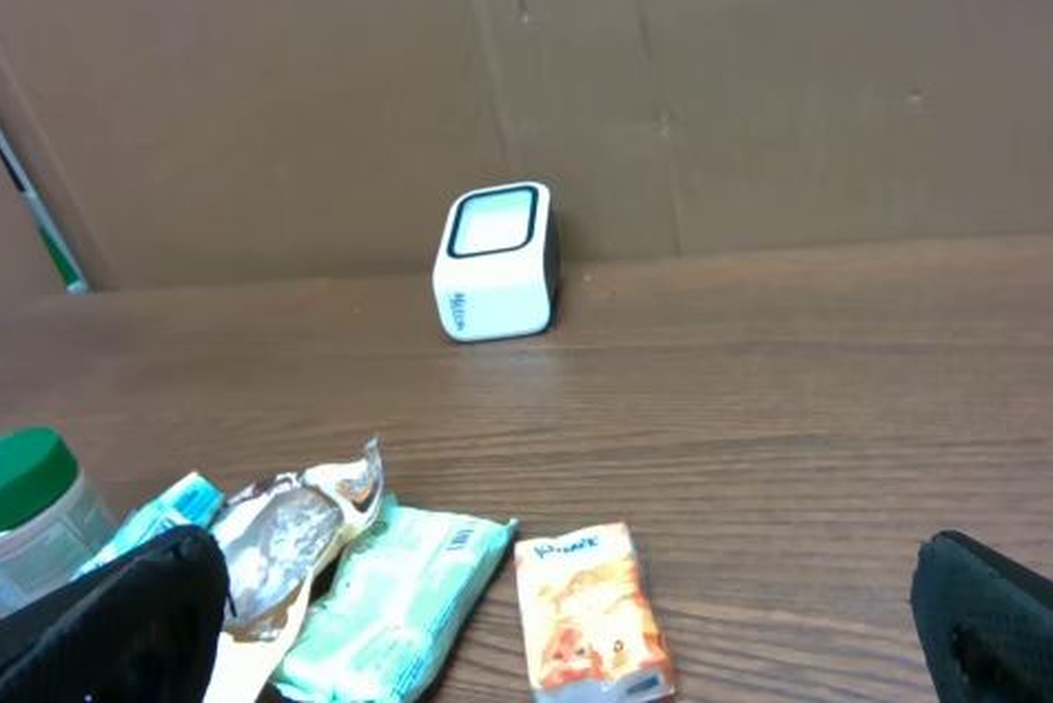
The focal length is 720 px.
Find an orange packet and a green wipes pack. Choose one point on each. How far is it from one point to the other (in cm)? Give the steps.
Orange packet: at (597, 655), depth ≈ 26.2 cm
Green wipes pack: at (366, 655), depth ≈ 28.0 cm
Gap in the image plane ≈ 9.0 cm
Depth gap = 28.0 − 26.2 = 1.8 cm
Total distance = √(gap in the image plane² + depth gap²) = √(9.0² + 1.8²) = 9.2 cm
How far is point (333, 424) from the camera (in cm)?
50.0
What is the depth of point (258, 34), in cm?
68.6
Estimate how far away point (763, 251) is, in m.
0.61
